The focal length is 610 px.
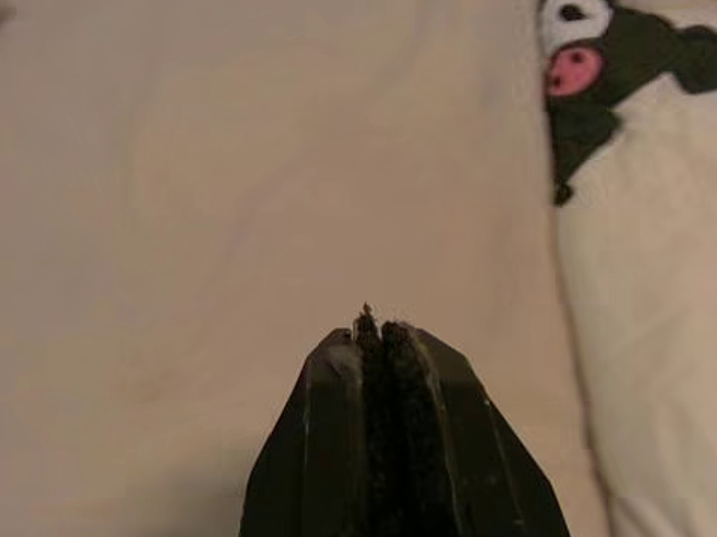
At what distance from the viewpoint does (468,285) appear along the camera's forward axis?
38.0cm

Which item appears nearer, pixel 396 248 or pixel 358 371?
pixel 358 371

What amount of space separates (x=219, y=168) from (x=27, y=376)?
179mm

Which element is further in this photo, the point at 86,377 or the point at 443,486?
the point at 86,377

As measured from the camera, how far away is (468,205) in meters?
0.409

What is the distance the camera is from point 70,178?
1.313 ft

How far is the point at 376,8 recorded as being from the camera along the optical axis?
51.2cm

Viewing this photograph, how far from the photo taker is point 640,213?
37.7 centimetres

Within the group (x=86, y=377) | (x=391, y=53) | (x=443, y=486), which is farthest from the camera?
(x=391, y=53)

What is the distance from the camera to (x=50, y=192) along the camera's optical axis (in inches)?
15.49

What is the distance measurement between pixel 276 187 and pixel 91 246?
0.126 meters

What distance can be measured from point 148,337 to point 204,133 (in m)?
0.160

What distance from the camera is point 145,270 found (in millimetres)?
369

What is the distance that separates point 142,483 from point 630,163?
0.345 meters

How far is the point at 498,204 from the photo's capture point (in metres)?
0.410

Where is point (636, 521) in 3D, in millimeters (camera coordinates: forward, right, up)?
(301, 133, -122)

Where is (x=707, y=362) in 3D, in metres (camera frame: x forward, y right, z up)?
(0.321, 0.177, -0.048)

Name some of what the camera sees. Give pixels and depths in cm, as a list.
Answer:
- bare cream sheet [136, 219]: 38.8 cm
